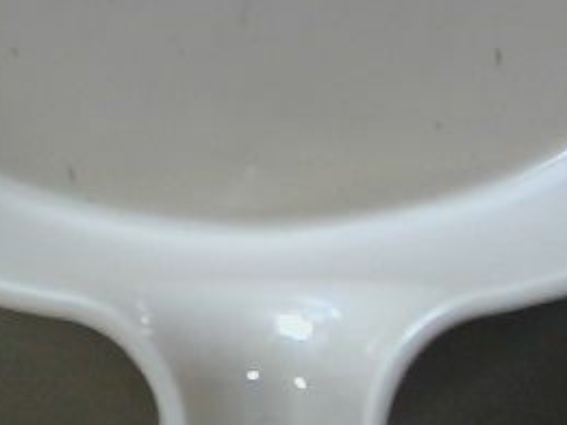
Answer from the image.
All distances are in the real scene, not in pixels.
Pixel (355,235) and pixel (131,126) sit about 4.7 cm from each other.
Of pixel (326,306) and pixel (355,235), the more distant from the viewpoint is pixel (355,235).
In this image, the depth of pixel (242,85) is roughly 19.4 cm.
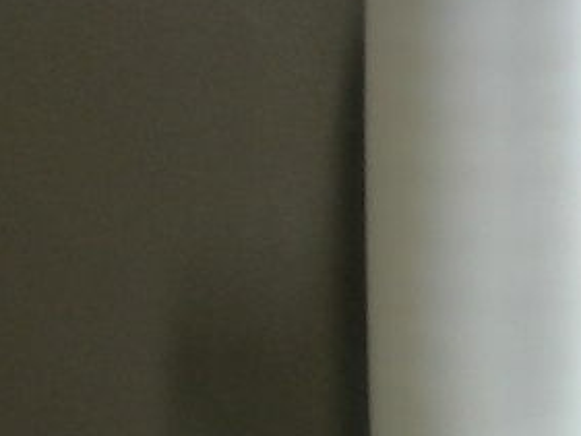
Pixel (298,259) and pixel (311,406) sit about 3.1 cm from each other.
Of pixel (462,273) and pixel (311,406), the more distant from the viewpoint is pixel (311,406).
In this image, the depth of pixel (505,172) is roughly 11.1 cm.
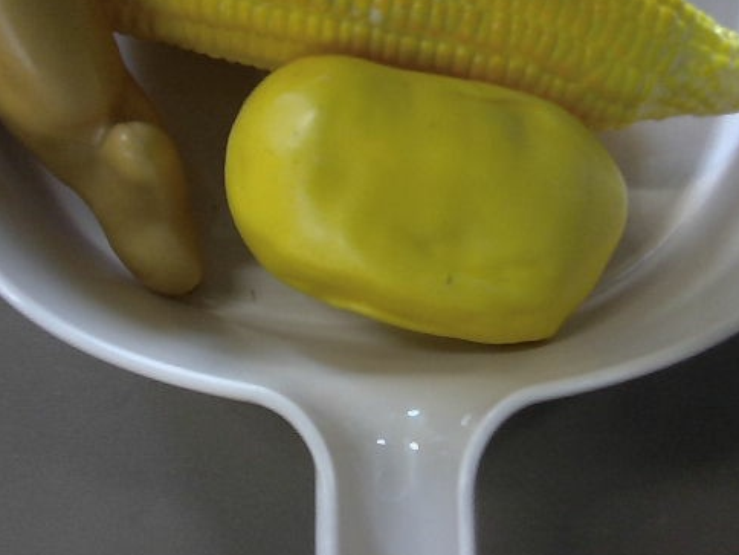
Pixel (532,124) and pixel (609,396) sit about 8.9 cm from each other.
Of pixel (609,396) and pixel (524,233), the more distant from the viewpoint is pixel (609,396).
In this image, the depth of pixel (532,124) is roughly 15.6 cm.
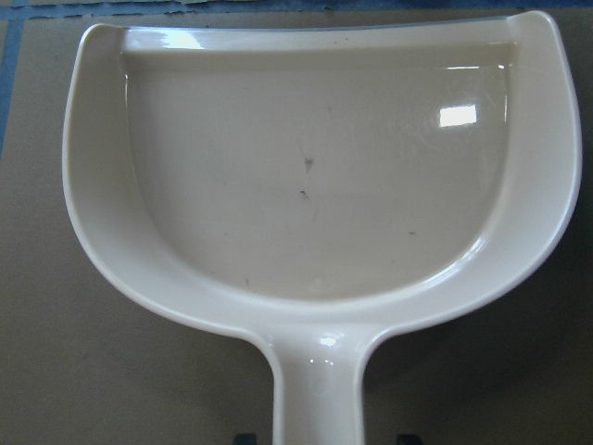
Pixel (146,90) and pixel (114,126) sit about 2.7 cm from each other.
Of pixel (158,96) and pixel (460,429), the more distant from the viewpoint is pixel (158,96).
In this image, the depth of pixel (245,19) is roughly 25.0 cm.
